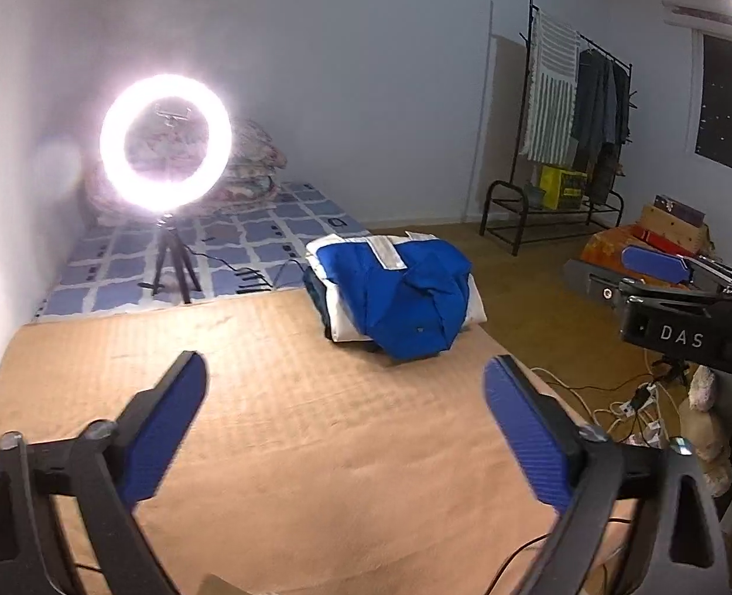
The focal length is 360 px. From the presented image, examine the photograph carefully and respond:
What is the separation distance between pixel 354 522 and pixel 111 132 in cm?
69.3

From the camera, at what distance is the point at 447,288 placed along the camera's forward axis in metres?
0.691

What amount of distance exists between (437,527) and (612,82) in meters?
2.394

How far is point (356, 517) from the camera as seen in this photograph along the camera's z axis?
14.92 inches

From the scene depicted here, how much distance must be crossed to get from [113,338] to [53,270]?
34.2cm

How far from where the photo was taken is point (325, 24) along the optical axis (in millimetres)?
1270

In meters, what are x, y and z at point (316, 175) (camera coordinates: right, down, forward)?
(-0.230, -0.574, 1.640)

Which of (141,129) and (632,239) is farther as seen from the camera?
(632,239)

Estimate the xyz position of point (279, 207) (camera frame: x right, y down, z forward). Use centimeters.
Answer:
(-31.1, -32.5, 126.4)

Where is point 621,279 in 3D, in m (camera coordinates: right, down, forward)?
(0.147, -0.006, 0.172)

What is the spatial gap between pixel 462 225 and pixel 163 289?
184.5 cm

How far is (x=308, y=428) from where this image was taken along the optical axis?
484 mm

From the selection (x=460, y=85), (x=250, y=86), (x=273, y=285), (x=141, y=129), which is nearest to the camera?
(x=141, y=129)

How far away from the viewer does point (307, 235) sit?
3.512 feet

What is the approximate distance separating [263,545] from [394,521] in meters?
0.154

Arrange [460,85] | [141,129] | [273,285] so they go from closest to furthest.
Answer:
1. [141,129]
2. [273,285]
3. [460,85]

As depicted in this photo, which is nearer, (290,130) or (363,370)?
(363,370)

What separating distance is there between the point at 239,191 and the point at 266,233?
196 millimetres

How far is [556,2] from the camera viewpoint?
5.251 ft

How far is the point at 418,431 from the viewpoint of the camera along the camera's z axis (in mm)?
501

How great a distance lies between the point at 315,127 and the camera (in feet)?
4.970

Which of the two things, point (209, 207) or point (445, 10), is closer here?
point (209, 207)

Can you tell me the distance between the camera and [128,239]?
3.064 ft
